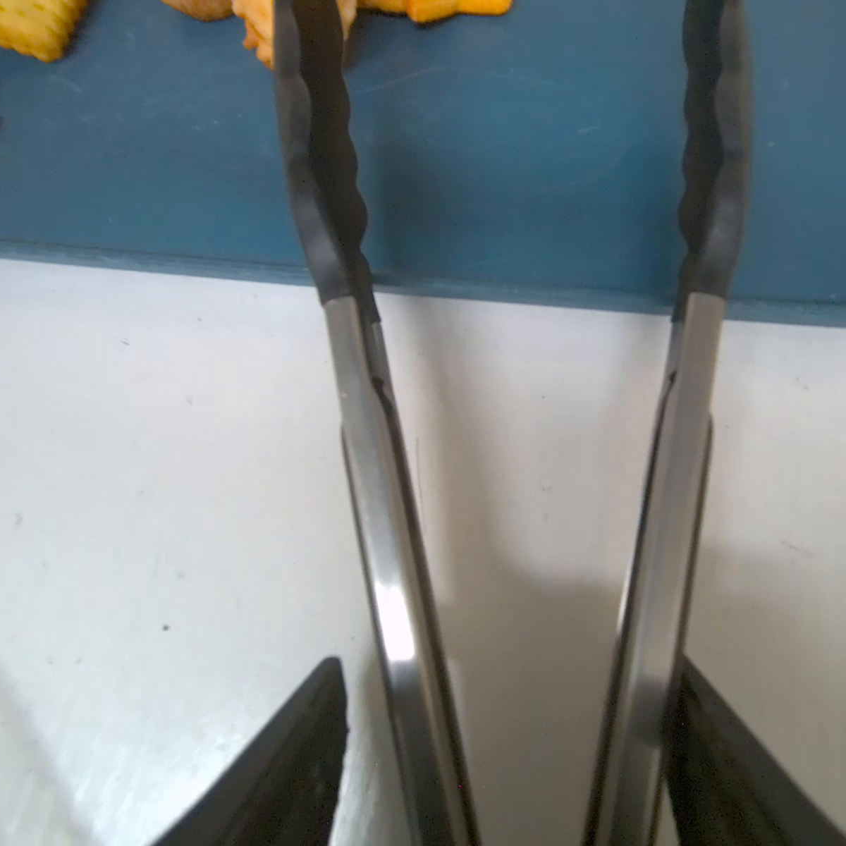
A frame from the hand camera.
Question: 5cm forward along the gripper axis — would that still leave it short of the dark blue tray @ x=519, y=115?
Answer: yes

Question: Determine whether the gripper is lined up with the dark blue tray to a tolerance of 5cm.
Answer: no

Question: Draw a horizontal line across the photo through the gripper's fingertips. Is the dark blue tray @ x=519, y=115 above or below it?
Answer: above

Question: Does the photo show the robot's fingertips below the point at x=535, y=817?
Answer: no

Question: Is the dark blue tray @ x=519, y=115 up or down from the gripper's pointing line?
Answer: up

